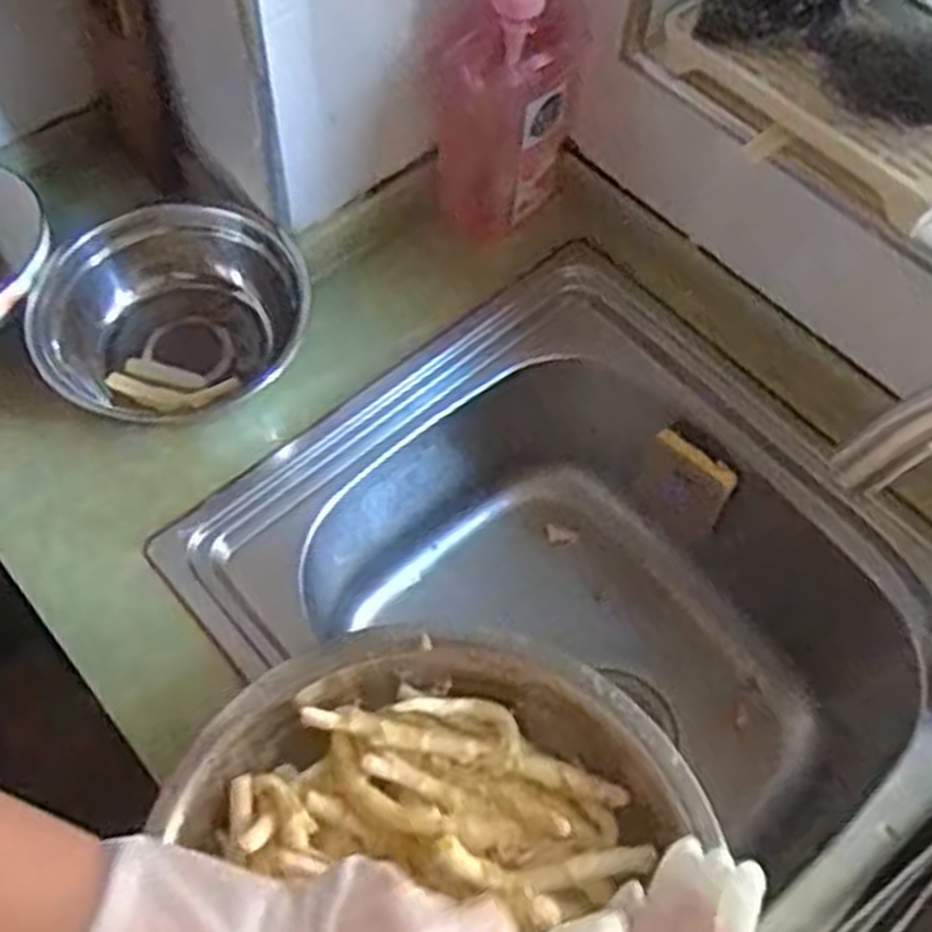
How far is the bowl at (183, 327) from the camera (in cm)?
76.7
